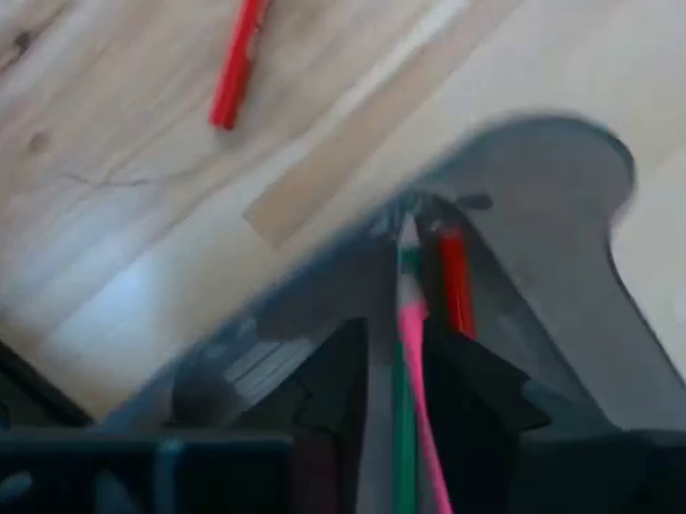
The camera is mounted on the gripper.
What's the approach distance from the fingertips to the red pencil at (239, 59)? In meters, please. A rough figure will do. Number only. 0.05
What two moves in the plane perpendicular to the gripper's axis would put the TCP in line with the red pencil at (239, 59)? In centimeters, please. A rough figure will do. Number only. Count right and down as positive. -5, -7
